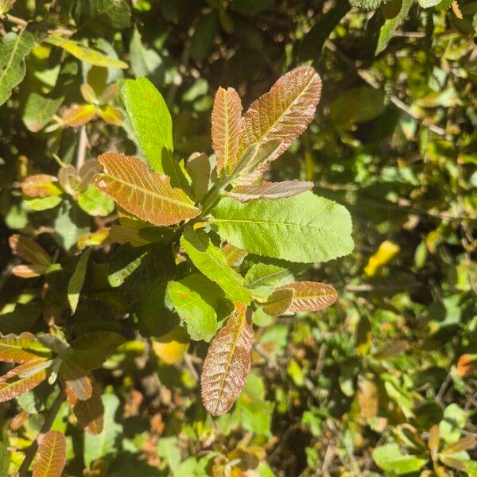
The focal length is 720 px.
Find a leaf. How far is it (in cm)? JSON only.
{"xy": [287, 227], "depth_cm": 29.1}
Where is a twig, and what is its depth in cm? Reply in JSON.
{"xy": [40, 435], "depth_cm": 36.6}
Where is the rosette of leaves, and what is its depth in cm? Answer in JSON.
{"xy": [231, 217], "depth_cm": 29.3}
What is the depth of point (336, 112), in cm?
47.8
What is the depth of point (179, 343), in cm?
42.1
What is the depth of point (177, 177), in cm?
29.4
